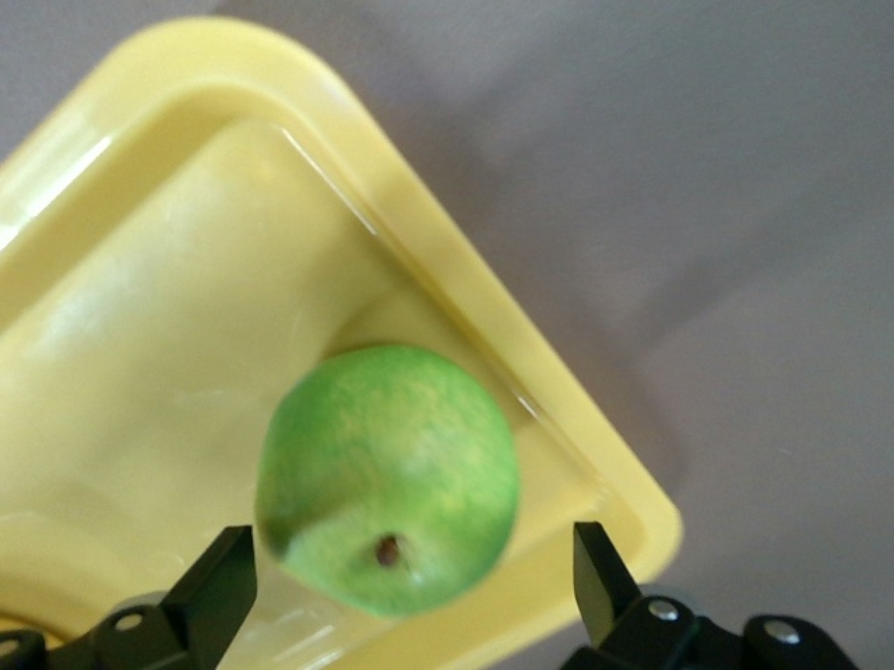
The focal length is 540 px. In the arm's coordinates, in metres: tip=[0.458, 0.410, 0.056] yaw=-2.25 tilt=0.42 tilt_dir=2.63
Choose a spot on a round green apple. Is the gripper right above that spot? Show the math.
Round green apple: at (387, 478)
Where the gripper would land: (414, 533)
Offset right in the image ≈ -0.006 m
Offset up in the image ≈ 0.033 m
Image right, in the arm's axes = (cos(yaw), sin(yaw)) = (cos(-2.25), sin(-2.25)) = (-0.628, -0.778)
Image up, in the arm's axes = (-sin(yaw), cos(yaw)) = (0.778, -0.628)
Move = offset right * image right + offset up * image up = -0.006 * (-0.628, -0.778) + 0.033 * (0.778, -0.628) = (0.029, -0.016) m
New position = tip + move = (0.458, 0.410) + (0.029, -0.016) = (0.487, 0.394) m
Length of the move = sqrt(0.029^2 + (-0.016)^2) = 0.033 m
Lined up (within 0.02 m)? 0.033 >= 0.02, so no
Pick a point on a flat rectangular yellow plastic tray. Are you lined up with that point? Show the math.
Flat rectangular yellow plastic tray: at (169, 279)
Where the gripper would land: (414, 533)
Offset right in the image ≈ -0.073 m
Offset up in the image ≈ 0.065 m
Image right, in the arm's axes = (cos(yaw), sin(yaw)) = (cos(-2.25), sin(-2.25)) = (-0.628, -0.778)
Image up, in the arm's axes = (-sin(yaw), cos(yaw)) = (0.778, -0.628)
Move = offset right * image right + offset up * image up = -0.073 * (-0.628, -0.778) + 0.065 * (0.778, -0.628) = (0.096, 0.016) m
New position = tip + move = (0.458, 0.410) + (0.096, 0.016) = (0.554, 0.426) m
Length of the move = sqrt(0.096^2 + 0.016^2) = 0.097 m
Lined up (within 0.02 m)? 0.097 >= 0.02, so no
